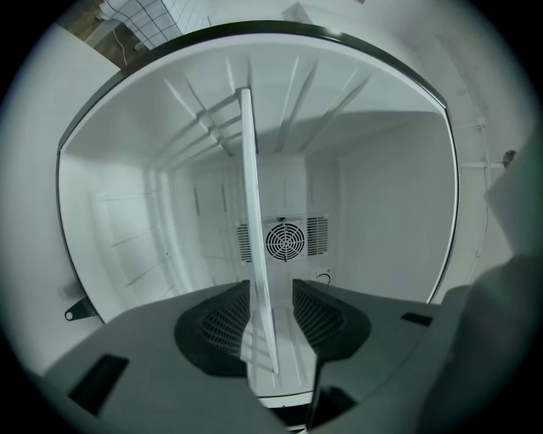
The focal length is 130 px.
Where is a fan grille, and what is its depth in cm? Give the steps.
Pixel: (285, 240)
Opposite edges: (271, 255), (299, 227)
Size in the image = sqrt((299 - 271)^2 + (255 - 227)^2) = 40 px
Physical size: about 8.2 cm
Distance = focal length * physical size / size in the image = 130 * 8.2 / 40 = 26.6 cm
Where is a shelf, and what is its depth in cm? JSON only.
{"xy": [250, 211], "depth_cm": 7.7}
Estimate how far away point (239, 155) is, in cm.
21.1
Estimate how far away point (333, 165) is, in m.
0.246
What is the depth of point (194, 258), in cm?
26.3
